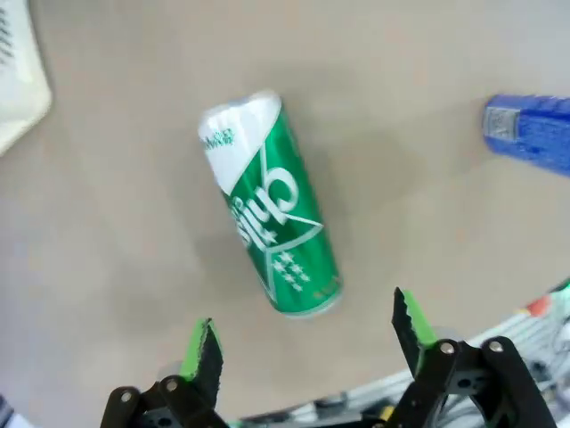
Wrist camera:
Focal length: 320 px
[INFO] pixel (355,77) depth: 0.201 m.
[INFO] pixel (484,69) camera depth: 0.207 m.
[INFO] camera distance difference pixel (395,85) vs pixel (259,174): 0.028 m.
[INFO] pixel (253,164) camera distance: 0.175 m.
[INFO] distance camera to pixel (431,86): 0.207 m.
